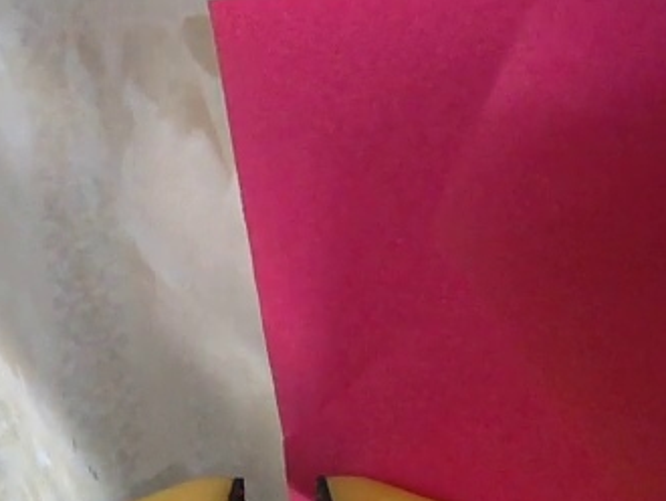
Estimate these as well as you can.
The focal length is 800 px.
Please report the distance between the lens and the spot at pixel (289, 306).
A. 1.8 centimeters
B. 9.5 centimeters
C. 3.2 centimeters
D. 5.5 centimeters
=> B.
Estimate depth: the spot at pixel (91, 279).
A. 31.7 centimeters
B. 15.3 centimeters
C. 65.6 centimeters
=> B.
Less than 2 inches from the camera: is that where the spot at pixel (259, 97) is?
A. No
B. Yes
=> A.
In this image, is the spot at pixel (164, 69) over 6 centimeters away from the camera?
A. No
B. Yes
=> B.
